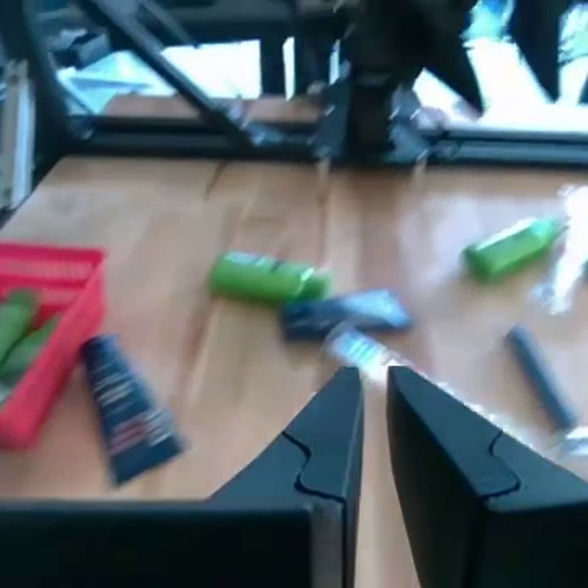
Q1. Would a leftward swipe starting at the blue-ended toiletry at pixel <144, 443>, as seen by the camera, head toward the green bottle at pixel <260, 278>?
[1] no
[2] yes
A1. 1

Q2. Project the centers of the green bottle at pixel <260, 278> and the blue-ended toiletry at pixel <144, 443> onto the image's horizontal axis. Which end of the resulting interval, left or right, comes from the blue-ended toiletry at pixel <144, 443>?
[1] right
[2] left
A2. 2

Q3. Suppose the wrist-camera picture is spun 180 degrees. Of the green bottle at pixel <260, 278> or the blue-ended toiletry at pixel <144, 443>, which ends up closer to the image's top?
[1] the blue-ended toiletry
[2] the green bottle
A3. 1

